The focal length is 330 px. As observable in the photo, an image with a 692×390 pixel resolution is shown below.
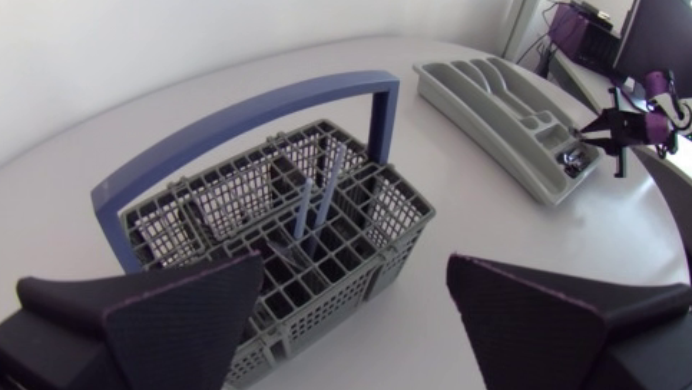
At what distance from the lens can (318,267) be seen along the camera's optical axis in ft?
0.723

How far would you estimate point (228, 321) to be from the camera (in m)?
0.082

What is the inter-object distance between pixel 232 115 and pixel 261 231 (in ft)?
0.319

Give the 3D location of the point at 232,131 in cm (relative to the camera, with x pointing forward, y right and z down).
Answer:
(15.3, -5.7, -3.1)

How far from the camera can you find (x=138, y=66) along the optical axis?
48.6 cm

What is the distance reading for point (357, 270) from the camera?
0.216 m

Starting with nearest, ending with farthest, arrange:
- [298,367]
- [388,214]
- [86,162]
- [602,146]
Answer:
[388,214]
[298,367]
[86,162]
[602,146]

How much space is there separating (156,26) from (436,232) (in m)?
0.580

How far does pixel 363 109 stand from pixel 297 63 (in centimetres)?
20.0

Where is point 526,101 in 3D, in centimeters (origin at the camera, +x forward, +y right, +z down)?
(64.0, 41.3, -21.2)

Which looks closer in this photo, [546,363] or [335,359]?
[546,363]

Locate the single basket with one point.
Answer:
(383, 221)

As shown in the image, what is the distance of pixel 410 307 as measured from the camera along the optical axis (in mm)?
324

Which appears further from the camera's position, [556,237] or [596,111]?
[596,111]

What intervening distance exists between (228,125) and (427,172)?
1.172 feet

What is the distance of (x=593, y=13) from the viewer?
0.865m

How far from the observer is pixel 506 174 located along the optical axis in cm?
48.1

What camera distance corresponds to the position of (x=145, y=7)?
0.419m
